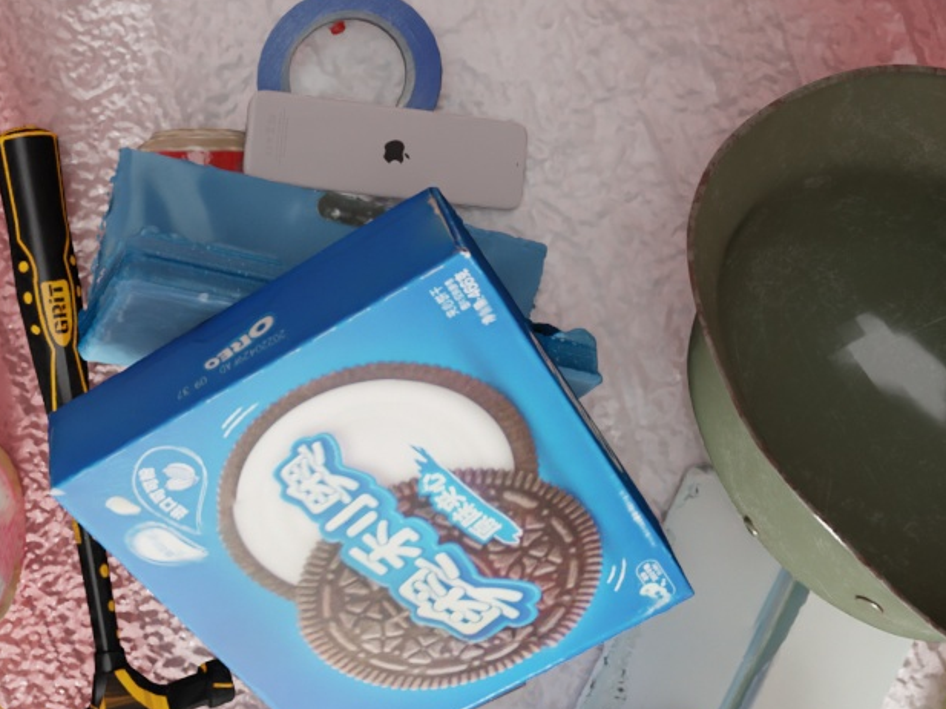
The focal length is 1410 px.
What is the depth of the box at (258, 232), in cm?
66.5
